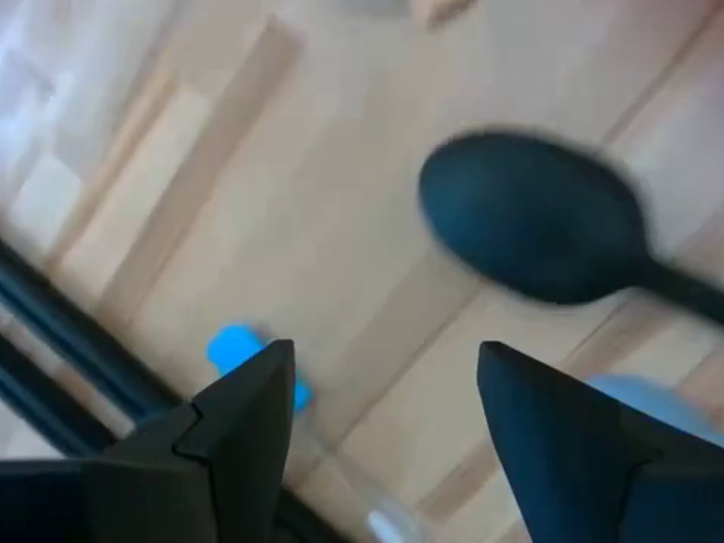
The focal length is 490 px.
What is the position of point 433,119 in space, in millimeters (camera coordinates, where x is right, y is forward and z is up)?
(34, 238, 73)

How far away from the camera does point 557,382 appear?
3.32 inches

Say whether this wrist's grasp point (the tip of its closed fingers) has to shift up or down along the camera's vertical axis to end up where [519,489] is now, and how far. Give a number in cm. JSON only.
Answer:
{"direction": "down", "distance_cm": 1.9}

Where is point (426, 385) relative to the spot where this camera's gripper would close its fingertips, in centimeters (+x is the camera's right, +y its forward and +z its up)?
(2.8, 15.0, -4.0)

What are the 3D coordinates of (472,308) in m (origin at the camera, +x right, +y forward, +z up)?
(0.056, 0.249, -0.019)

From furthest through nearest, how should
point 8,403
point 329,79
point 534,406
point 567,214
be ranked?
point 8,403 → point 329,79 → point 567,214 → point 534,406

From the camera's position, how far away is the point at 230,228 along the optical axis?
0.871 ft

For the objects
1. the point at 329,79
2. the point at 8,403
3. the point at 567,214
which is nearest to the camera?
the point at 567,214

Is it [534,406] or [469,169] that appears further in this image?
[469,169]

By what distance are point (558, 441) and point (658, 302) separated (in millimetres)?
192

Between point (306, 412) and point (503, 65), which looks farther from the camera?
point (306, 412)

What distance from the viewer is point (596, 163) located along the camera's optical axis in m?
0.217

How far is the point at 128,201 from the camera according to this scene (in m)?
0.273

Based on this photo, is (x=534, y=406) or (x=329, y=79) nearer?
(x=534, y=406)

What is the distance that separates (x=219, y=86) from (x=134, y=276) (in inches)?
4.67

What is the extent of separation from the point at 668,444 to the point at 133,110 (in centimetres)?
28.2

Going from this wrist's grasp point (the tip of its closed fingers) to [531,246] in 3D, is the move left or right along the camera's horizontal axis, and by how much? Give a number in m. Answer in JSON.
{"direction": "right", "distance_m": 0.068}

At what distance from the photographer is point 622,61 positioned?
0.719ft

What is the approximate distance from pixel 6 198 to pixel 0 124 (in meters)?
0.043

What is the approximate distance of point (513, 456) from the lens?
3.53 inches

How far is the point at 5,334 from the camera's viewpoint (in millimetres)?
292

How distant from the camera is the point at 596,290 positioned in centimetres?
21.6

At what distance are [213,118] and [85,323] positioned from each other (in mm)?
145

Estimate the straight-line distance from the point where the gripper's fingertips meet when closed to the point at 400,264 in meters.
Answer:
0.145

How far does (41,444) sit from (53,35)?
0.245 metres

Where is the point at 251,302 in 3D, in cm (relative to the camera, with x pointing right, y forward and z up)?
(-6.2, 27.0, -1.7)

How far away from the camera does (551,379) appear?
85 millimetres
